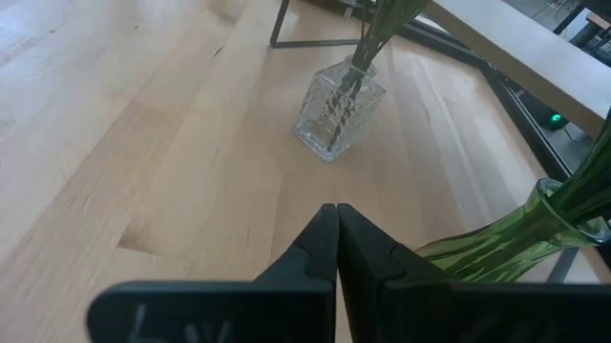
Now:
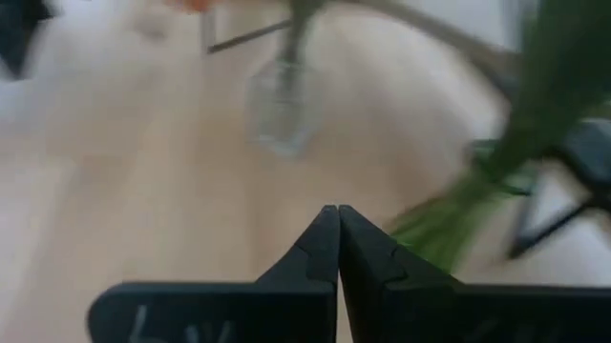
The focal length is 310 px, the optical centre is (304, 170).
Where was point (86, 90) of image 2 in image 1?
[154, 50]
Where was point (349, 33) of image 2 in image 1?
[404, 65]
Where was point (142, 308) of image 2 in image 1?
on the gripper
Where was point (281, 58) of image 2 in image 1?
[349, 61]
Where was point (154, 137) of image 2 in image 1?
[208, 108]
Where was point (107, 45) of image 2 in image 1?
[181, 16]
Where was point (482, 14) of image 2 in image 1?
[559, 68]
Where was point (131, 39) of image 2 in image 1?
[203, 17]
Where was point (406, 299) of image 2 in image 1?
on the gripper
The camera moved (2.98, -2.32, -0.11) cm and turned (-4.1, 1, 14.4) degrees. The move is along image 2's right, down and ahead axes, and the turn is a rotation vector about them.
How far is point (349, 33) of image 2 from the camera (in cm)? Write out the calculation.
Match in image 1: (404, 65)
Lens distortion: small
Without the rotation = (404, 65) rotated by (4.1, -1, -14.4) degrees = (368, 19)
Shift in x = 368 - 349 = 19 px
Pixels from centre = 368 - 304 = 64 px
Depth = (focal length * move right - pixels from centre * move ahead) / shift = (310 * 2.98 - 64 * (-0.11)) / 19 = (923.8 - (-7.04)) / 19 = 930.84 / 19 = 49.0 cm
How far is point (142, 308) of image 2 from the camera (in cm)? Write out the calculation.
Match in image 1: it moves with the camera, so can't triangulate
Depth ~ 3.4 cm
